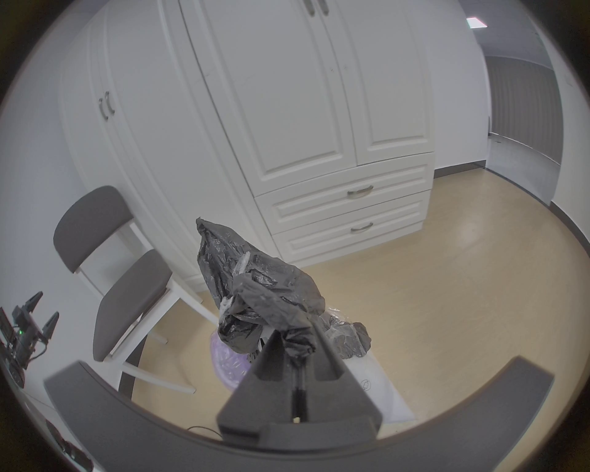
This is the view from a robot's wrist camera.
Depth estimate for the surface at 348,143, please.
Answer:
19.1 inches.
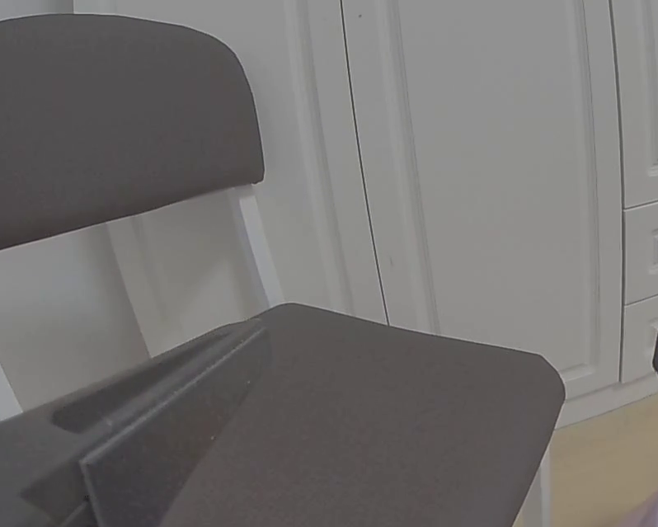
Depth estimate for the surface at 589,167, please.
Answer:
21.7 inches.
